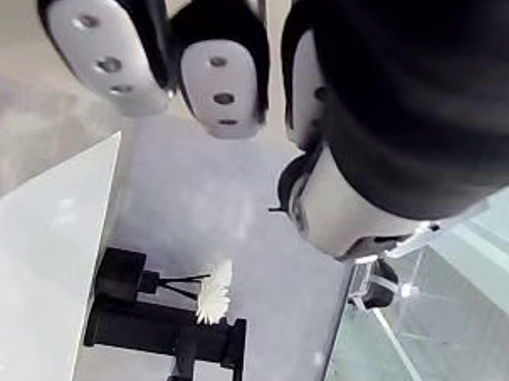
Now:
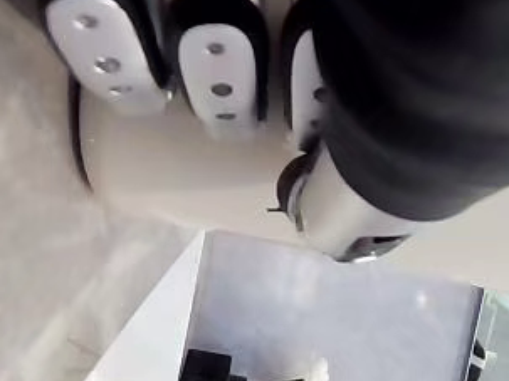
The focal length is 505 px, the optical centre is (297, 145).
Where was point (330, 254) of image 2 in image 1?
on the gripper
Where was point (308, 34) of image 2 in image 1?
on the gripper
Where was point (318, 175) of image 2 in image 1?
on the gripper
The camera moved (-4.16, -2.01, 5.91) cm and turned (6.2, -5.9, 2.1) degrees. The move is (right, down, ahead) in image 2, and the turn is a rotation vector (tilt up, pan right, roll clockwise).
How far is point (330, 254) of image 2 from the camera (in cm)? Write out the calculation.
In image 1: it moves with the camera, so can't triangulate
Depth by eye ~ 11.4 cm
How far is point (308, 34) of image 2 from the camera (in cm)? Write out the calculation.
In image 1: it moves with the camera, so can't triangulate
Depth by eye ~ 7.7 cm
